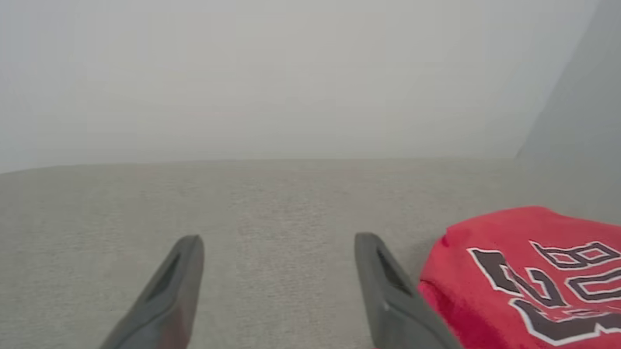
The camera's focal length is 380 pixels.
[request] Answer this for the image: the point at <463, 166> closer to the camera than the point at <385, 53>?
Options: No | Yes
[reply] Yes
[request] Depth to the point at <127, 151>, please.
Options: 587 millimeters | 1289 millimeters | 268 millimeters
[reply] 587 millimeters
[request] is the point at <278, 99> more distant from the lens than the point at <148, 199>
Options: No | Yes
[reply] Yes
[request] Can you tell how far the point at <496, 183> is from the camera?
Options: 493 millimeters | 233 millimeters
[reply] 493 millimeters
